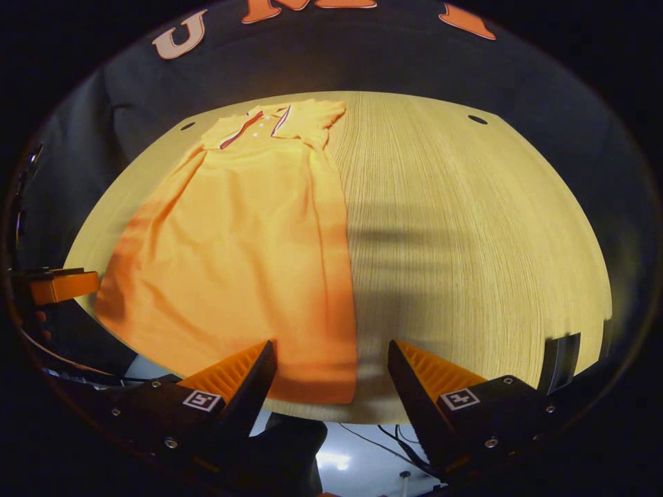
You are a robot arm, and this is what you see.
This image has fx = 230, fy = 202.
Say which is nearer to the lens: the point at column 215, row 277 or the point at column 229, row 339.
the point at column 229, row 339
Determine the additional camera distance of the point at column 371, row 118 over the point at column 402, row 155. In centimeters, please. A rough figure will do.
8 cm
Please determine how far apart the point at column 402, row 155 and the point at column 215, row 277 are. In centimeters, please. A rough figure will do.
27 cm
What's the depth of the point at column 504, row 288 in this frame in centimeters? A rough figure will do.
15 cm
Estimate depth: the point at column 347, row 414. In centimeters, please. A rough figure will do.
11 cm
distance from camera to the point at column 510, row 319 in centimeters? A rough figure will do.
13 cm
